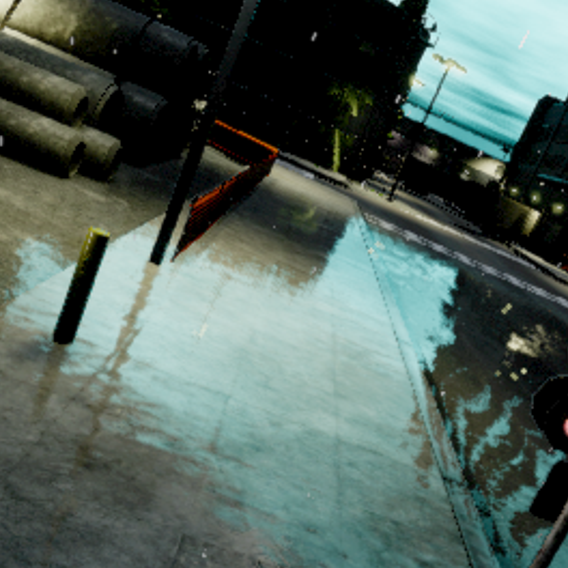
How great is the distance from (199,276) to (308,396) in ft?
12.2

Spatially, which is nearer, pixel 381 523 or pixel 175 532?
pixel 175 532

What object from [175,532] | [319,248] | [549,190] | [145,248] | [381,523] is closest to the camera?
[175,532]

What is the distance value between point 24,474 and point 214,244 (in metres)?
9.05

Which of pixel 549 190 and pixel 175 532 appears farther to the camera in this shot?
pixel 549 190

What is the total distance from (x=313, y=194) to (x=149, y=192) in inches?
549

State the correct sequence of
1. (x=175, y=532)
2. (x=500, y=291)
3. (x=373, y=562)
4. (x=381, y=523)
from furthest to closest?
(x=500, y=291), (x=381, y=523), (x=373, y=562), (x=175, y=532)

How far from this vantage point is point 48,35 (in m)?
19.6

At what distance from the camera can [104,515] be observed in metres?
4.79

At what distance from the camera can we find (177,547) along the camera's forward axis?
4741mm

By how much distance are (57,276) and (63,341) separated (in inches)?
75.9

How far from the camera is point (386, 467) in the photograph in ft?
23.4

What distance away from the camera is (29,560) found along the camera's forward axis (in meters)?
4.16

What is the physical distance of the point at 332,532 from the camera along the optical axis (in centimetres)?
561

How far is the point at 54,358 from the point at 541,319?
69.5 feet

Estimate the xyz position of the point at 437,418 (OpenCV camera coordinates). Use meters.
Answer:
(2.13, 1.85, 9.14)

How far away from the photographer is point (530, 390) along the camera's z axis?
45.4ft

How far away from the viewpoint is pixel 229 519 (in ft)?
17.3

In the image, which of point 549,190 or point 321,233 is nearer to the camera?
point 321,233

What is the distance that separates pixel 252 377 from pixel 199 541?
10.8ft

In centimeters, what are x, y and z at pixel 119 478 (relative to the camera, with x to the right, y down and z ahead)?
(-121, 148, 526)

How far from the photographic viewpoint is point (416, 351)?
12879mm

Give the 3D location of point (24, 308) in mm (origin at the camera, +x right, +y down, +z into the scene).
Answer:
(-2666, 284, 7505)
